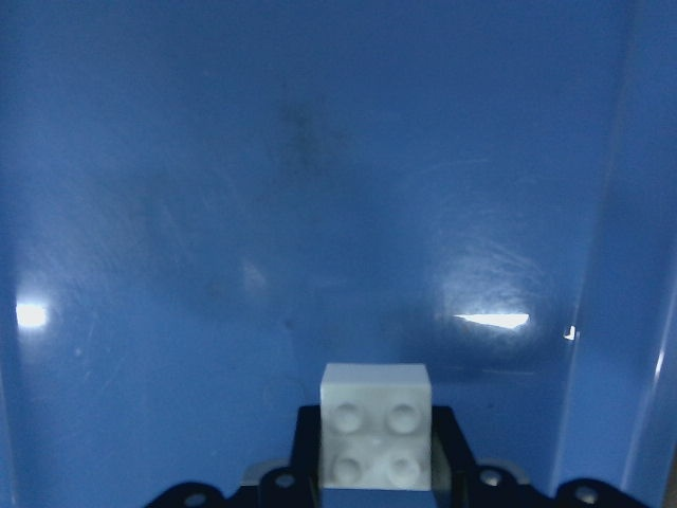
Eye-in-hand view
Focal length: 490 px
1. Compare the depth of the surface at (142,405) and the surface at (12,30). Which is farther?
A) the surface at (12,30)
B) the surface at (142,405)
B) the surface at (142,405)
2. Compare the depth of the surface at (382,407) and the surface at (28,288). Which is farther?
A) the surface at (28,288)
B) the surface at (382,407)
A) the surface at (28,288)
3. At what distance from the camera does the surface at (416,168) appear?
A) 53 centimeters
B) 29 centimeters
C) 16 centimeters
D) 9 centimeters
C) 16 centimeters
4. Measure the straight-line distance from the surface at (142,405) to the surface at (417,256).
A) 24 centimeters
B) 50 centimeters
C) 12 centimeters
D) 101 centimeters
C) 12 centimeters
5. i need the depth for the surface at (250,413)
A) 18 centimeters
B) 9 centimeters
A) 18 centimeters
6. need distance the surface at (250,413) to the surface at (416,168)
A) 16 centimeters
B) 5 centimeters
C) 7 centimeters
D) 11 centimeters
D) 11 centimeters
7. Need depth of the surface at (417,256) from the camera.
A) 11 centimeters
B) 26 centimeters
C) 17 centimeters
C) 17 centimeters
